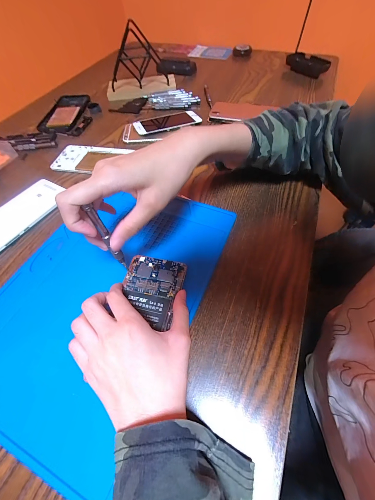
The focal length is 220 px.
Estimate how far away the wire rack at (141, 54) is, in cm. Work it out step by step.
Edges: (134, 21), (113, 92)
True size ≈ 17.5 cm
Size in pixels = √((134 - 113)² + (92 - 21)²) = 74 px
Depth = focal length × true size / size in pixels = 220 × 17.5 / 74 = 52.0 cm
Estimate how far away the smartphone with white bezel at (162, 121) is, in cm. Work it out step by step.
Edges: (135, 129), (199, 116)
True size ≈ 13.6 cm
Size in pixels = √((199 - 135)² + (129 - 116)²) = 65 px
Depth = focal length × true size / size in pixels = 220 × 13.6 / 65 = 46.0 cm
